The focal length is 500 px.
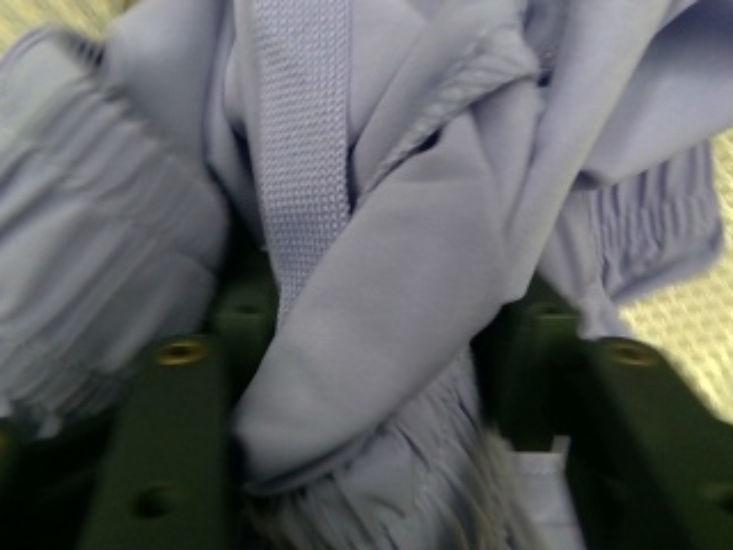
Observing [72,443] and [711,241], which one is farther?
[711,241]

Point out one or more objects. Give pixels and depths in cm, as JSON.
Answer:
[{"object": "garment", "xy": [376, 230], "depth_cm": 7.0}]

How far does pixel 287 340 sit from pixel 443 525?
3.7 centimetres

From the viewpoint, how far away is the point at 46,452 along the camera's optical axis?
0.061 metres

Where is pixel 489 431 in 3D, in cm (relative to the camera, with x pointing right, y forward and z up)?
(2.1, 8.5, -2.7)

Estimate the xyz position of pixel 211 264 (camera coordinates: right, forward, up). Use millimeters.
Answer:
(-28, 90, 2)

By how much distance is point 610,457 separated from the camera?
63mm

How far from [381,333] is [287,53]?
45 millimetres

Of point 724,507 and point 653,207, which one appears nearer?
point 724,507

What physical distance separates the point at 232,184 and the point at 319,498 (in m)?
0.054

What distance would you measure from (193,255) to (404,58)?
48 mm

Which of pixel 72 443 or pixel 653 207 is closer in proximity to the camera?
pixel 72 443

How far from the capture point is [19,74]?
7.2 centimetres

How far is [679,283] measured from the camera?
0.448ft

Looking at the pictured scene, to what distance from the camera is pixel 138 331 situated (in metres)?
0.083

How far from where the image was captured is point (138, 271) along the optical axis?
0.081m

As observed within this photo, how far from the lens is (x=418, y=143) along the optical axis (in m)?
0.073

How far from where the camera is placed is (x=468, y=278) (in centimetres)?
7.2
